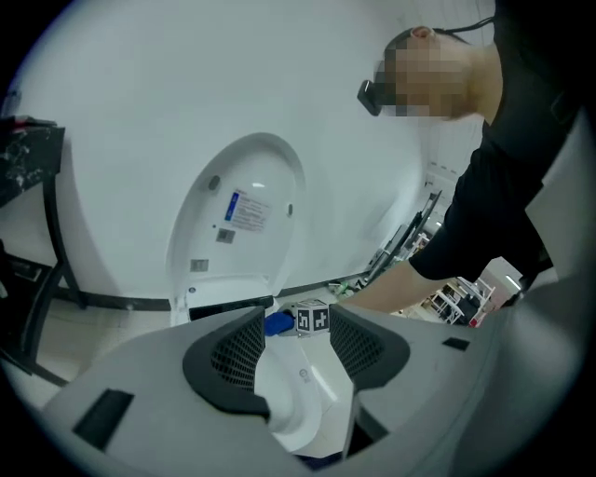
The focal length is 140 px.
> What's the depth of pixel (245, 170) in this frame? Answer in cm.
33cm
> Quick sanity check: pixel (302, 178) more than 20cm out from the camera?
yes
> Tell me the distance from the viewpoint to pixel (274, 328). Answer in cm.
40cm
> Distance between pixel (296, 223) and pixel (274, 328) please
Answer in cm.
37cm
